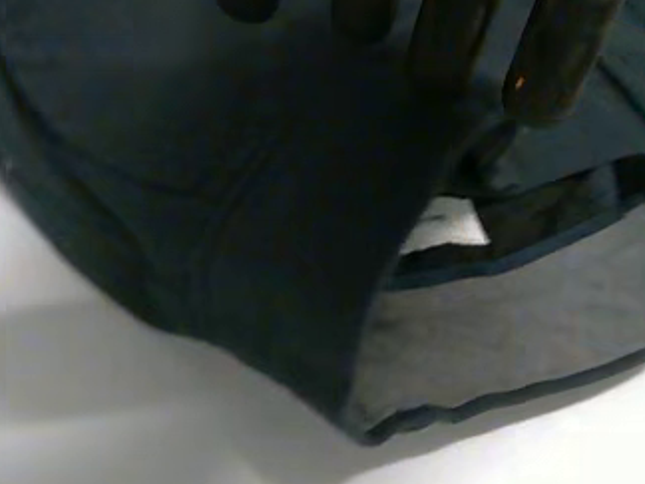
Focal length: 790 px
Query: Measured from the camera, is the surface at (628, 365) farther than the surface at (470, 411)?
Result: Yes
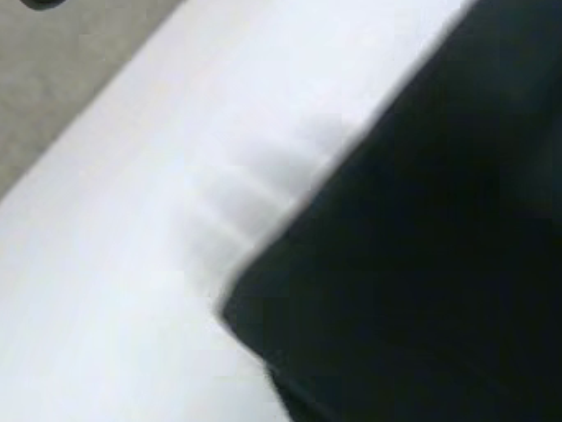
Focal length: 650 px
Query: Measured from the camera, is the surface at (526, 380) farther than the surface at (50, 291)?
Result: No
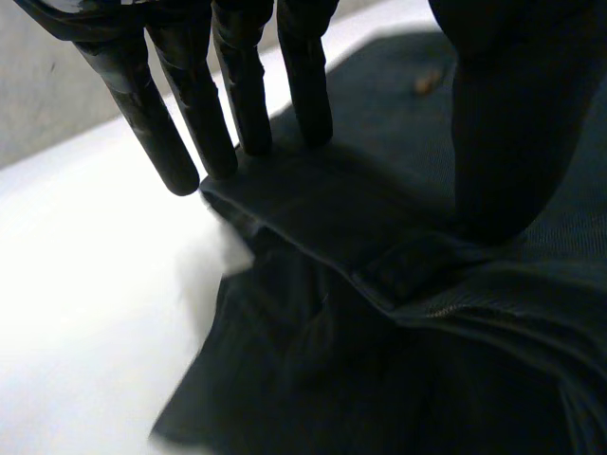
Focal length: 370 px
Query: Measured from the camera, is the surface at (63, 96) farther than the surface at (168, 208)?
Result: Yes
